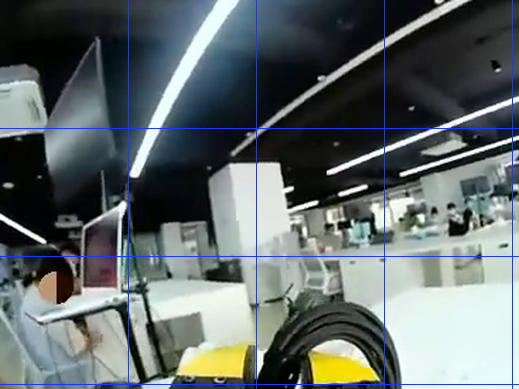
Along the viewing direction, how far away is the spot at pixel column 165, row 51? 2.45 m
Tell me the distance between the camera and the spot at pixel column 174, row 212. 5.54 m
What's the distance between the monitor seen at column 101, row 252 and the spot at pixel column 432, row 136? 5.32 m
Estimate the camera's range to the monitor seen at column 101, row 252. 0.81 m
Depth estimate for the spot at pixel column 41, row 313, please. 0.56 m
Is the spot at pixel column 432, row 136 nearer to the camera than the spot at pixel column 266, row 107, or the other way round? The spot at pixel column 266, row 107
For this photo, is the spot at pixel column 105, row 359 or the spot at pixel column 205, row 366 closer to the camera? The spot at pixel column 205, row 366
